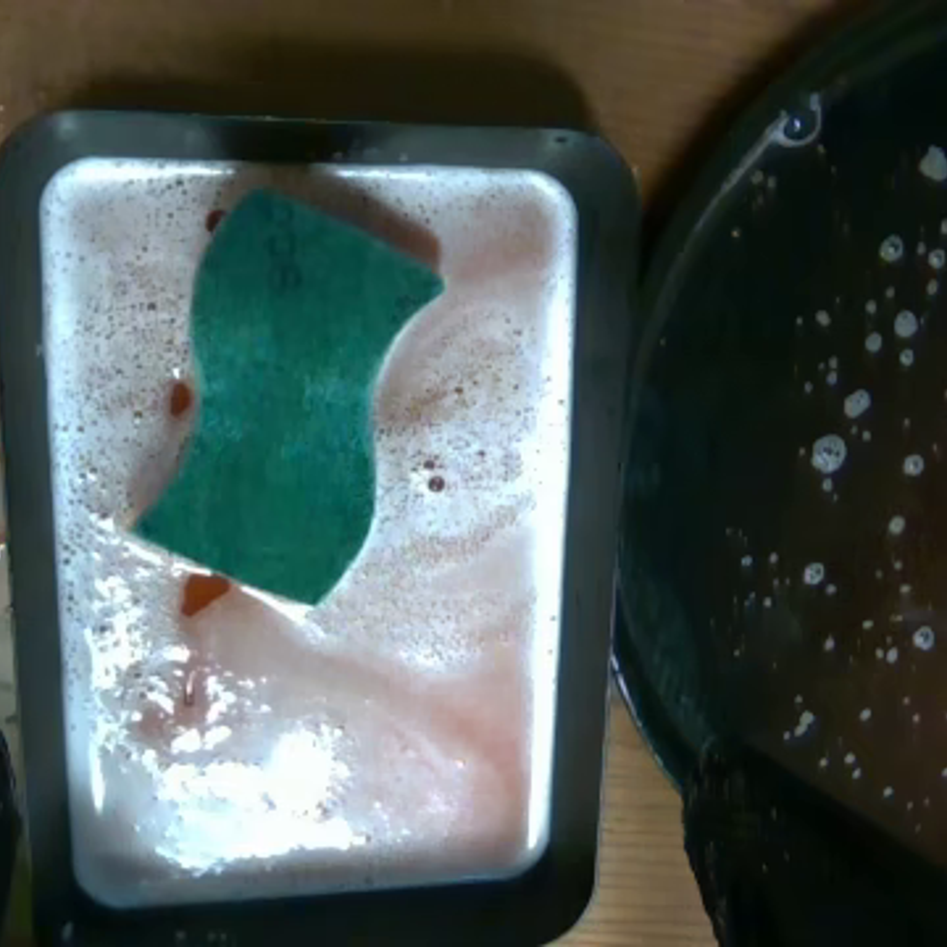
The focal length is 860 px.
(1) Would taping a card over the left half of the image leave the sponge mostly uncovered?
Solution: no
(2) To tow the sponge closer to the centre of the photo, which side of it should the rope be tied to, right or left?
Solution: right
